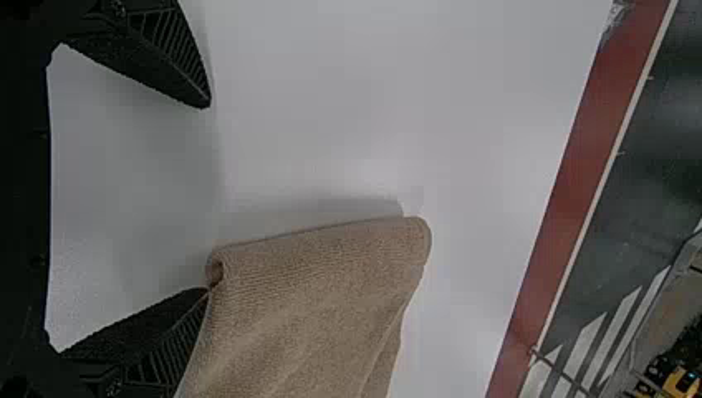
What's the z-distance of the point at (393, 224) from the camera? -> 256 mm.
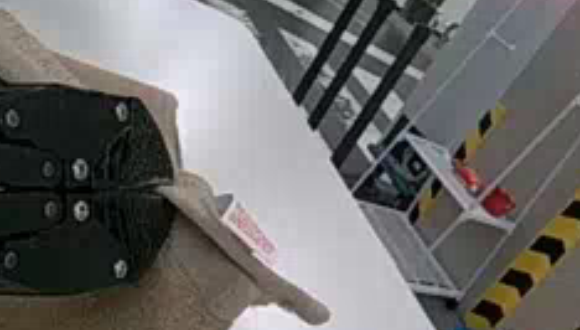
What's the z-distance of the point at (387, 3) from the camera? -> 2543 mm.
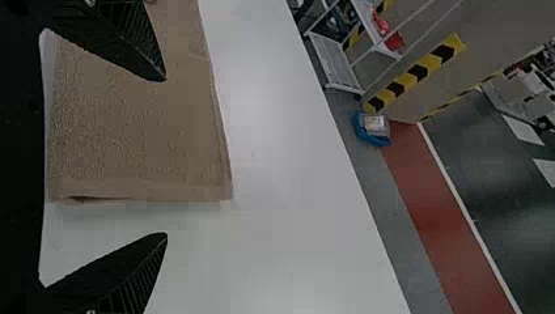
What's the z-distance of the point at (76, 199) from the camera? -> 233 mm.
